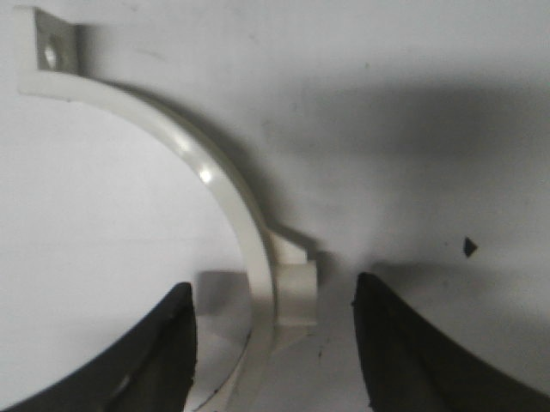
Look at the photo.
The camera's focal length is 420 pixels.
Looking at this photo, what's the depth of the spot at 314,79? roughly 12.4 cm
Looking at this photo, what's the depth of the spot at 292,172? roughly 12.7 cm
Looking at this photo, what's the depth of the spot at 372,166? roughly 12.6 cm
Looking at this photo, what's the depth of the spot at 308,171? roughly 12.7 cm
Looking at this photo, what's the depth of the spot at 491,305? roughly 13.0 cm
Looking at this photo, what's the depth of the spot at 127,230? roughly 13.1 cm
